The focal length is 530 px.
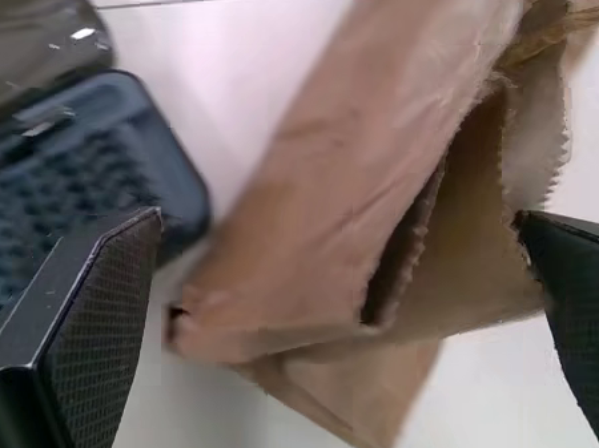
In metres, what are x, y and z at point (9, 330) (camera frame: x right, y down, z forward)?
(-0.034, 0.012, 0.059)

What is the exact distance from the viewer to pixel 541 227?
9.4cm

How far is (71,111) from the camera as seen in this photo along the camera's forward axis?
193 mm

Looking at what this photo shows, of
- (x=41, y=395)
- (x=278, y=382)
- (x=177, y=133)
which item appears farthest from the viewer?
(x=177, y=133)

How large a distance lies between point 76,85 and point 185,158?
0.054 meters

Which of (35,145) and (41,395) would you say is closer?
(41,395)

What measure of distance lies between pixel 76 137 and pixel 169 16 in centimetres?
8.2

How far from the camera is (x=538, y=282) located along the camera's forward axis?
94 mm

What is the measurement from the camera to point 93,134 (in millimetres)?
190

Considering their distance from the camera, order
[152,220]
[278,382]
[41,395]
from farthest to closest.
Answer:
[278,382] → [152,220] → [41,395]

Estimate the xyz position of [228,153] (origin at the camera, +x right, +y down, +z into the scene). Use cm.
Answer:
(-2.9, -2.8, 20.8)

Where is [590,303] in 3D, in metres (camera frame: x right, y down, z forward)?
(0.044, 0.012, 0.083)

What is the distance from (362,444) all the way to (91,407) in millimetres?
119

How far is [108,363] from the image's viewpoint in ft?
0.239

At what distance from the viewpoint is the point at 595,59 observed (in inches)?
9.46

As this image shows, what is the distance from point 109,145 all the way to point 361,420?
0.129 metres

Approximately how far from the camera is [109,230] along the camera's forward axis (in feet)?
0.258

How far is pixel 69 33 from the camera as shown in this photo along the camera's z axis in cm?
21.7

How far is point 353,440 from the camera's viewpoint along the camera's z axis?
16.7 centimetres

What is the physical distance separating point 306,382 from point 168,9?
17.7 cm

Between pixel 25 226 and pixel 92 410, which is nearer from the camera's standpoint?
pixel 92 410

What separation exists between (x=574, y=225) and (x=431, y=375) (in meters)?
0.101

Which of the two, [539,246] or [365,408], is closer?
[539,246]
